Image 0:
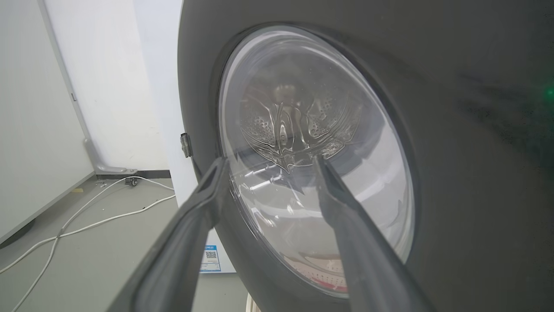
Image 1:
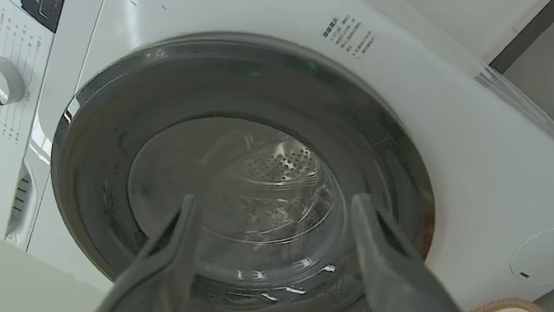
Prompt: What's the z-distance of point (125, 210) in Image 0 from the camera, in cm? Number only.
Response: 93.6

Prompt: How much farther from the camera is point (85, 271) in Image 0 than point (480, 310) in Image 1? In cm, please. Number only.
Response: 16.6

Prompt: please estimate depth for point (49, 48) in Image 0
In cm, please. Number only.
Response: 83.6

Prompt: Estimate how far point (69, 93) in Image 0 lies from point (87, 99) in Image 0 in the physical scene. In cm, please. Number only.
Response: 8.2

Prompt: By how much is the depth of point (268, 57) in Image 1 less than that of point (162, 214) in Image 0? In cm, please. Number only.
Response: 54.8

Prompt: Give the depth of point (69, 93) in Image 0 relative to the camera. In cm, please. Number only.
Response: 95.0

